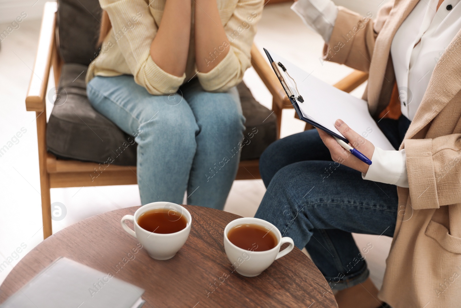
Please determine whether the surface at 153,114 is closer to the camera than the clipboard at 298,97. Answer: no
How far into the scene is the white ceramic cup at 251,257, counting from the camera? Answer: 3.3 feet
If you measured straight from the gray seat cushion at 107,137 to the blue pen at 354,151 with a ruler, what would you get? Answer: 2.0 feet
Quick one: depth of the surface at 120,226? Answer: 3.7 feet
Given the blue pen and the gray seat cushion at 107,137, return the one farther from the camera. Answer: the gray seat cushion
The surface at 206,91 — depth? Answer: 5.1 feet
Is the gap between the camera and the surface at 111,124 smaller than 3 feet? Answer: no
The white ceramic cup at 251,257 is how far from the clipboard at 298,97? Answer: 1.1 feet
